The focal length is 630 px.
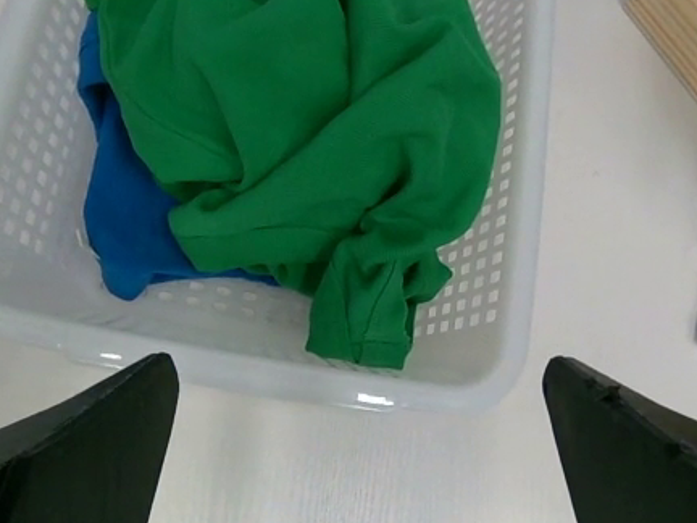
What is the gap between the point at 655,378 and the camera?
426 mm

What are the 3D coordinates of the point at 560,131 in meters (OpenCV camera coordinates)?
(0.158, -0.096, 0.465)

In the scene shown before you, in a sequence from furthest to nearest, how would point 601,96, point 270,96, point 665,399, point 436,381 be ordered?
point 601,96
point 665,399
point 436,381
point 270,96

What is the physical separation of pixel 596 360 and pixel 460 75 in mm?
231

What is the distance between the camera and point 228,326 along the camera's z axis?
37.2 centimetres

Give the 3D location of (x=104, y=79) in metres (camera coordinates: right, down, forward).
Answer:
(-0.118, -0.087, 0.311)

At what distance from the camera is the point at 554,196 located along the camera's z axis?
44.8 cm

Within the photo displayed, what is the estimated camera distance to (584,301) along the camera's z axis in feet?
1.413

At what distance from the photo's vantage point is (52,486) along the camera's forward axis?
0.296ft

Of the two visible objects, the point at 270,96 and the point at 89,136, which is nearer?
the point at 270,96

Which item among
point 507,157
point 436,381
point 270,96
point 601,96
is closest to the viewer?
point 270,96

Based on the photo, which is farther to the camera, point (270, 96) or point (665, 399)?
point (665, 399)

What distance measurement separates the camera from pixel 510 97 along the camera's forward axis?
353 mm

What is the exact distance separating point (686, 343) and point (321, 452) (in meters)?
0.274

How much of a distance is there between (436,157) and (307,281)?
0.338 feet

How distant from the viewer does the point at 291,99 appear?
0.895ft

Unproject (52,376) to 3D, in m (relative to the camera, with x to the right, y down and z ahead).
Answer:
(-0.162, 0.063, 0.347)

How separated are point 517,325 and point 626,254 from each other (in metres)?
0.193

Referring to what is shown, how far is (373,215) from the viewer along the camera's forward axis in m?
0.315

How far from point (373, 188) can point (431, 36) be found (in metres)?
0.072

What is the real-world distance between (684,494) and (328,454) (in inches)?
11.84

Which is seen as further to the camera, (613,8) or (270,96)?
(613,8)

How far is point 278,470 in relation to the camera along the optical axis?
1.175ft
